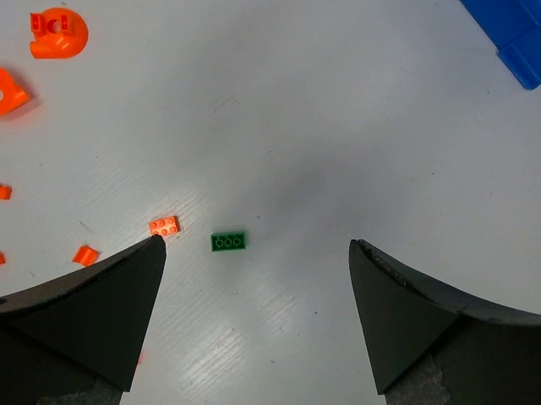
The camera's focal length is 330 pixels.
As viewed by the camera, the gripper fingers sit, relative to the orange lego located at column 164, row 225, on the right.
To avoid the small green lego located at column 228, row 242, the gripper should sidestep right.
